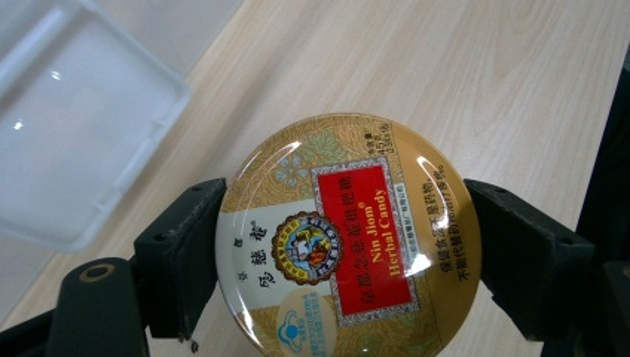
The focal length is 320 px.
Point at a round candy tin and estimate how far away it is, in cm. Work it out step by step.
Position in the image: (348, 243)
Edge pixels: (217, 235), (479, 235)
Size in pixels = 479 - 217 = 262 px
Real size: about 6.6 cm
Depth = focal length * real size / size in pixels = 320 * 6.6 / 262 = 8.1 cm
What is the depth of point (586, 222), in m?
0.249
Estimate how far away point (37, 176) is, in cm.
9.6
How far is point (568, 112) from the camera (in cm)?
19.4
